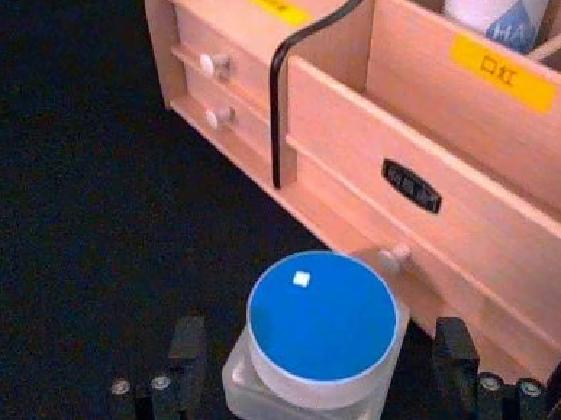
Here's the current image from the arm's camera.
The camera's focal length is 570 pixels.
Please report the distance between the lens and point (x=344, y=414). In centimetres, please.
Roughly 20.5 cm.
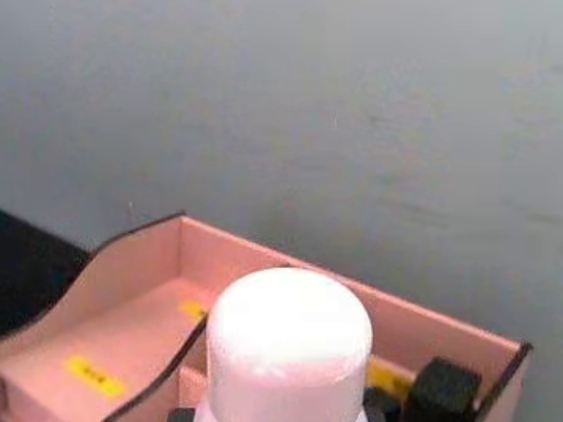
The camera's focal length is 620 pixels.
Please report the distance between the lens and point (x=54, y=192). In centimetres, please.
Roughly 74.5 cm.
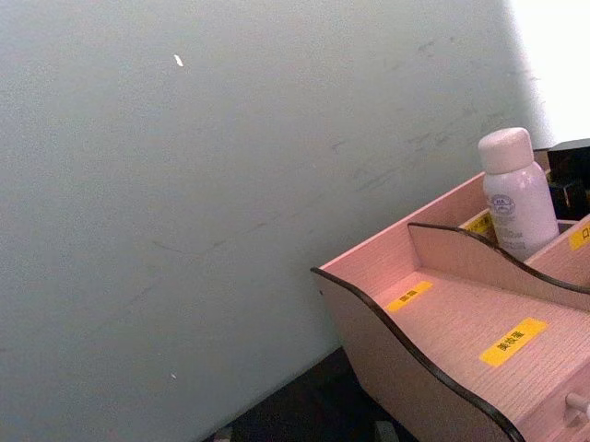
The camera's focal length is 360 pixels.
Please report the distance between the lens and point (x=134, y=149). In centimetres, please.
Roughly 33.4 cm.
